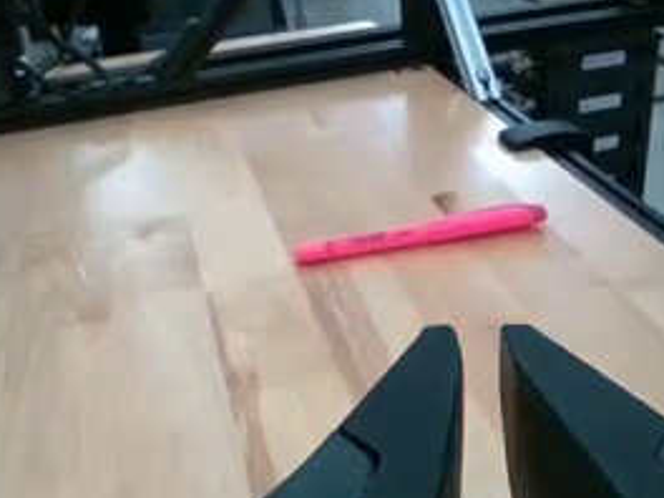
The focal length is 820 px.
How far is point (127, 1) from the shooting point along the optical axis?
2.944ft

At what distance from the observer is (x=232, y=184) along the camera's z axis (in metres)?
0.537

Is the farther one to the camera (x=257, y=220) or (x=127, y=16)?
(x=127, y=16)

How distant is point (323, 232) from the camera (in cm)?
47.0

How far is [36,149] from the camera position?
624mm

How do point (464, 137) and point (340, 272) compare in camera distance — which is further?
point (464, 137)

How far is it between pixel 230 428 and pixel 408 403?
26.2 centimetres

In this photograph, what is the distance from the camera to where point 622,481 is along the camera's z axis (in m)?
0.064

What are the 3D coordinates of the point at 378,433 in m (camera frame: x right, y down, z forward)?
(0.004, 0.017, 0.075)

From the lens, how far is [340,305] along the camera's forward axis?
40.2 centimetres

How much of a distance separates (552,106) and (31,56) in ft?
1.512

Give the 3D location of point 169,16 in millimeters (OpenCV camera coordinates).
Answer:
(-179, -260, 911)

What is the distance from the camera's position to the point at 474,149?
0.550 metres

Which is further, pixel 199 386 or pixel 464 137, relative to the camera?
pixel 464 137

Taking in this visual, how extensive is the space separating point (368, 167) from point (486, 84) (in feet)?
0.521

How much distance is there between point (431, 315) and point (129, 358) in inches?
5.51

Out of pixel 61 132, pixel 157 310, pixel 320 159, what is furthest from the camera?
pixel 61 132

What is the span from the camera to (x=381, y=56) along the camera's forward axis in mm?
715

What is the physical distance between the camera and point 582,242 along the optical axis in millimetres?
430

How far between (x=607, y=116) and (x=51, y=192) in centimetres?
51.2

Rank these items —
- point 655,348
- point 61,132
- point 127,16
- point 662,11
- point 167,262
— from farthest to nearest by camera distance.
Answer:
point 127,16
point 662,11
point 61,132
point 167,262
point 655,348

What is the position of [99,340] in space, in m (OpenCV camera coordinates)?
(-0.109, 0.043, 0.395)

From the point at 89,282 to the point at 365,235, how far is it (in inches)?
5.94
